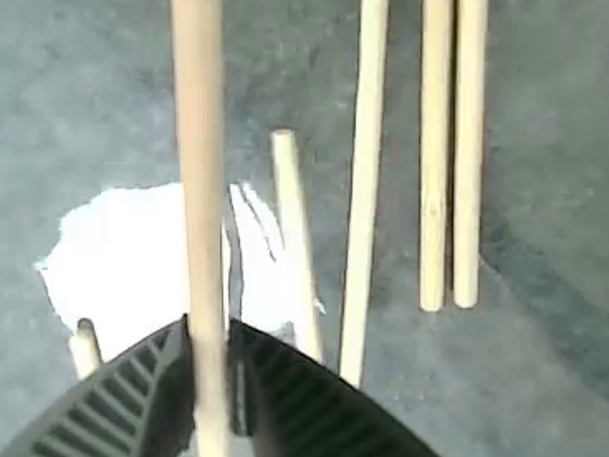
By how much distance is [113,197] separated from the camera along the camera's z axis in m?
0.177

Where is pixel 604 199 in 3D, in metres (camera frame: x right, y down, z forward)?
(0.073, -0.007, 0.187)

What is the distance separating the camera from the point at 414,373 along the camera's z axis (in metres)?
0.205

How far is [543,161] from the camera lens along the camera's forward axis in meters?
0.182

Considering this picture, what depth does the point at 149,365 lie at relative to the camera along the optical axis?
0.364 ft

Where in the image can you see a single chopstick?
(196, 68)

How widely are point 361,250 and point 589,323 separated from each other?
65 mm

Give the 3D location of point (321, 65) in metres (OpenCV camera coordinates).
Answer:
(0.004, -0.037, 0.167)

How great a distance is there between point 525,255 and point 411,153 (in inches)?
1.64

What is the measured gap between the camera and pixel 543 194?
18.5 cm

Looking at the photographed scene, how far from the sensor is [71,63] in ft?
0.533

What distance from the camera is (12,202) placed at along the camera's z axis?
0.575 feet

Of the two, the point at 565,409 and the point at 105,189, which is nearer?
the point at 105,189

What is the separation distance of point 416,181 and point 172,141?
5.9 cm

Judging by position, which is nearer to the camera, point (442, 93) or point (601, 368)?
point (442, 93)

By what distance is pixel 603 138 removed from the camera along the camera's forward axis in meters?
0.180

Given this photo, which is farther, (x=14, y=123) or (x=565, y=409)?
(x=565, y=409)

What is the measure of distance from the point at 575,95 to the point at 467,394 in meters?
0.085
